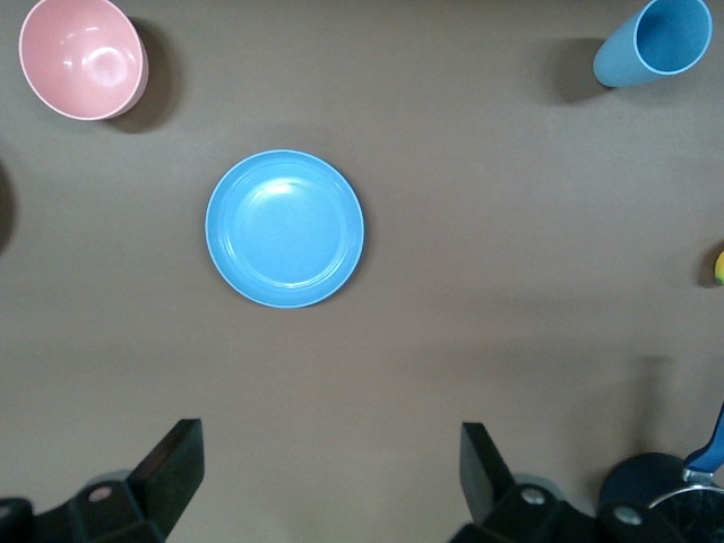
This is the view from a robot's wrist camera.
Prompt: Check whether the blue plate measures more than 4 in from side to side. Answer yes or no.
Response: yes

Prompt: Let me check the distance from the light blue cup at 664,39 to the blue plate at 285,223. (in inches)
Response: 19.5 in

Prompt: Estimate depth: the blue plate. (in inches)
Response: 22.2 in

